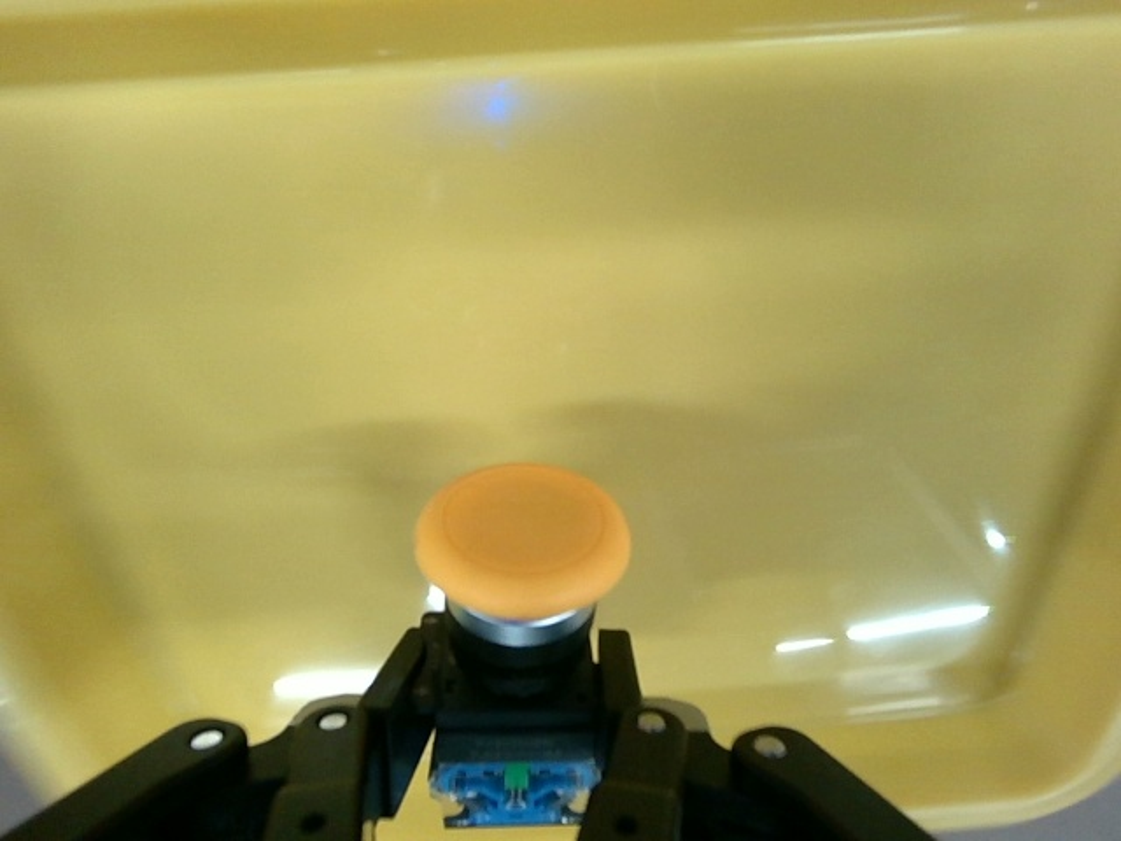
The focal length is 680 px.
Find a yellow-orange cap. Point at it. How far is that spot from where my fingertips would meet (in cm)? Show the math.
Where the fingertips would meet: at (520, 670), depth ≈ 16.4 cm
Yellow-orange cap: at (522, 542), depth ≈ 12.6 cm
Ahead = object depth − fingertip depth = 12.6 − 16.4 = -3.8 cm
Right of the fingertips ≈ 0.3 cm
Down from the fingertips ≈ -3.8 cm
Straight-line distance = √(ahead² + right² + down²) = √((-3.8)² + 0.3² + (-3.8)²) = 5.4 cm
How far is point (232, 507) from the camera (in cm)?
18.6
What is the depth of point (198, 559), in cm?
19.4
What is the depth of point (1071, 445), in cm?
19.4
